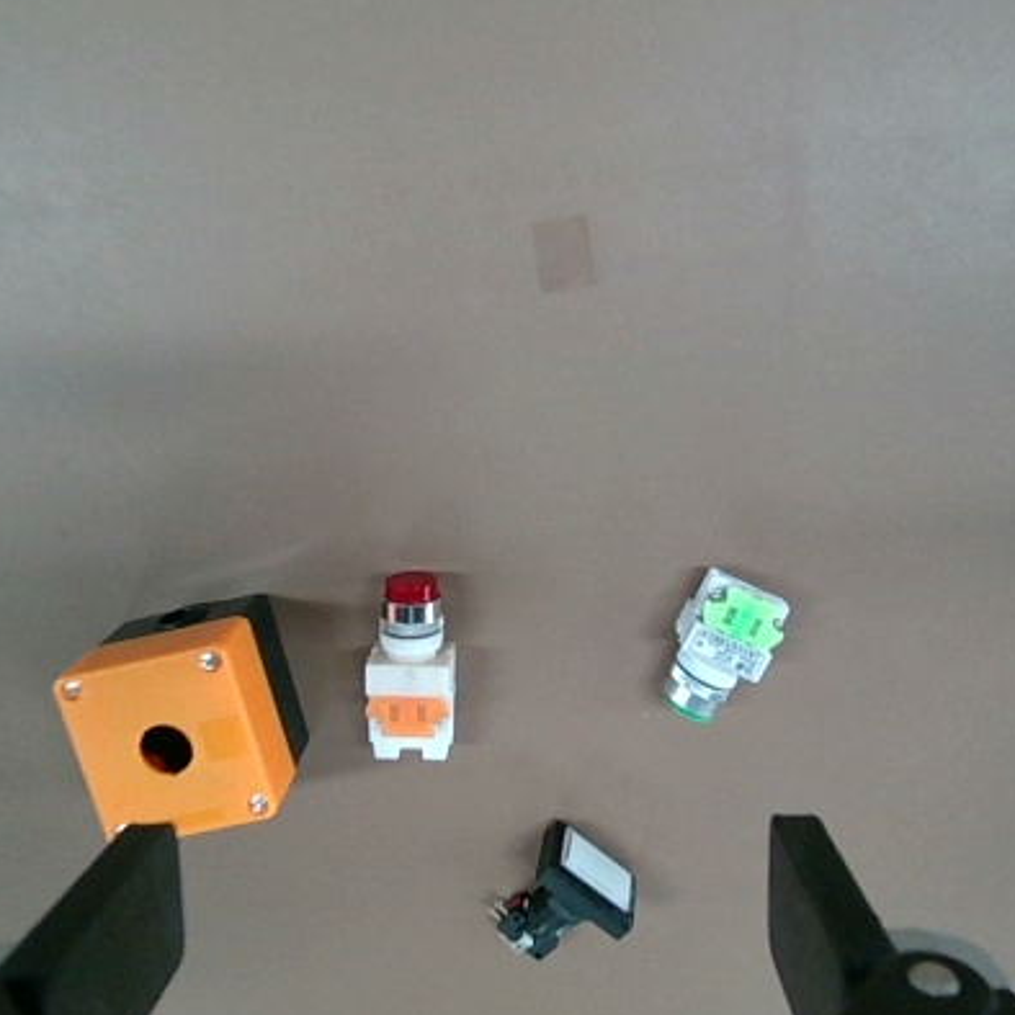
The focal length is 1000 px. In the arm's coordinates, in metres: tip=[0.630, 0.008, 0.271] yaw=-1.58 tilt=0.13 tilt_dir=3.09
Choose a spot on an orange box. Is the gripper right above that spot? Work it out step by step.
Orange box: pixel (197, 725)
Going straight down, the gripper lands at: (523, 469)
Gap right in the image ≈ -0.129 m
Gap up in the image ≈ -0.085 m
Image right, in the arm's axes = (cos(yaw), sin(yaw)) = (cos(-1.58), sin(-1.58)) = (-0.009, -1.000)
Image up, in the arm's axes = (-sin(yaw), cos(yaw)) = (1.000, -0.009)
Move = gap right × image right + gap up × image up = -0.129 × (-0.009, -1.000) + (-0.085) × (1.000, -0.009) = (-0.084, 0.130) m
New position = tip + move = (0.630, 0.008) + (-0.084, 0.130) = (0.546, 0.138) m
Length of the move = √((-0.084)² + 0.130²) = 0.155 m
Lined up (within 0.02 m)? 0.155 ≥ 0.02, so no
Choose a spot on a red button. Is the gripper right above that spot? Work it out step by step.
Red button: pixel (413, 668)
Going straight down, the gripper lands at: (523, 469)
Gap right in the image ≈ -0.048 m
Gap up in the image ≈ -0.078 m
Image right, in the arm's axes = (cos(yaw), sin(yaw)) = (cos(-1.58), sin(-1.58)) = (-0.009, -1.000)
Image up, in the arm's axes = (-sin(yaw), cos(yaw)) = (1.000, -0.009)
Move = gap right × image right + gap up × image up = -0.048 × (-0.009, -1.000) + (-0.078) × (1.000, -0.009) = (-0.078, 0.049) m
New position = tip + move = (0.630, 0.008) + (-0.078, 0.049) = (0.552, 0.057) m
Length of the move = √((-0.078)² + 0.049²) = 0.092 m
Lined up (within 0.02 m)? 0.092 ≥ 0.02, so no
